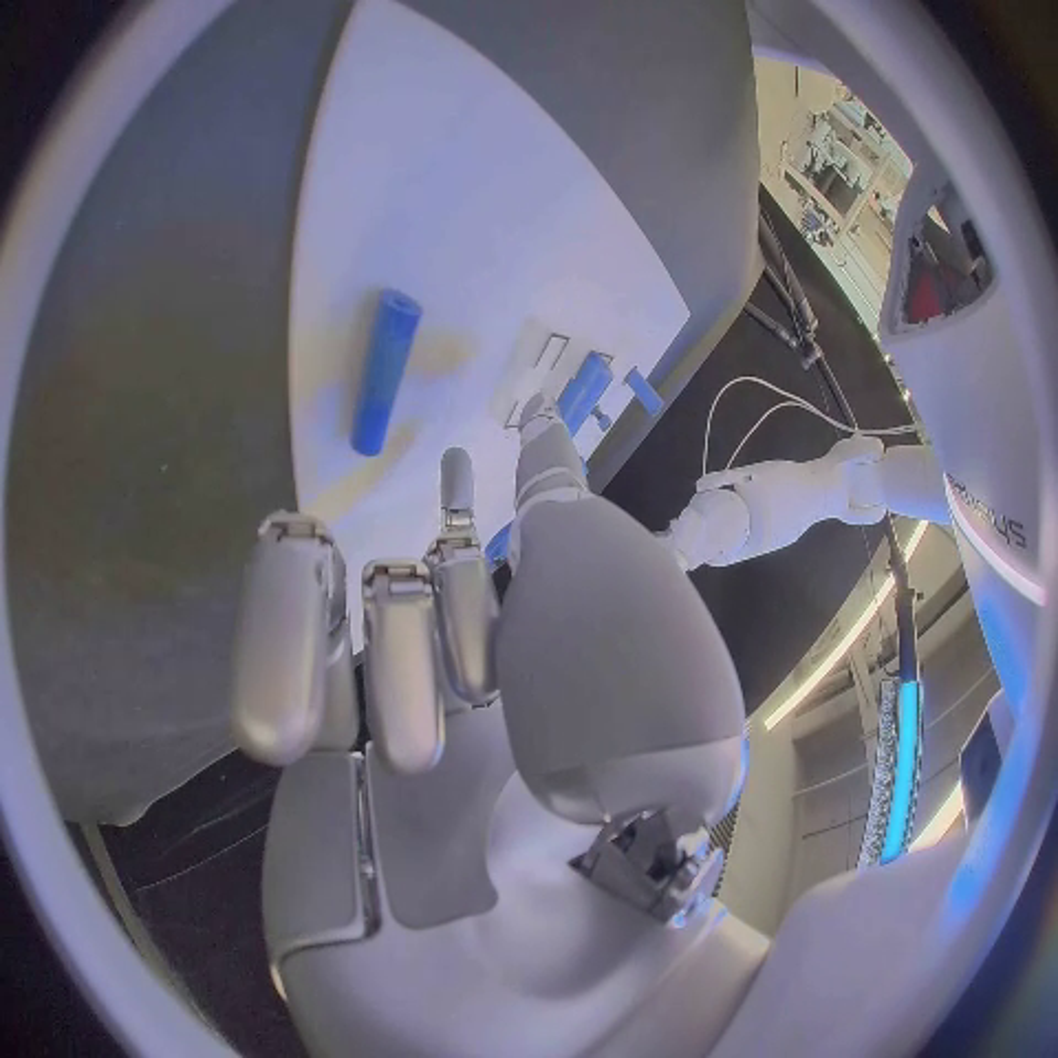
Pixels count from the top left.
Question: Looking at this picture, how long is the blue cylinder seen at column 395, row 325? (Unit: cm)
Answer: 4.9

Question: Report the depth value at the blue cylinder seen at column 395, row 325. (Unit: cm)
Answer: 7.9

